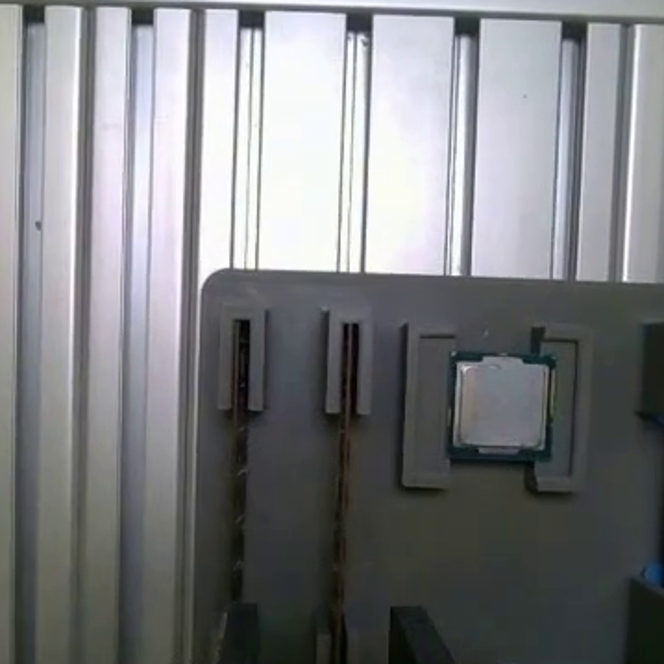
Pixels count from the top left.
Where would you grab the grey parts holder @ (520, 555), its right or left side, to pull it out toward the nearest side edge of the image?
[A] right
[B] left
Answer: [A]
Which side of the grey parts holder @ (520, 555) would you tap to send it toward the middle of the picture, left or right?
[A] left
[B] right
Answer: [B]
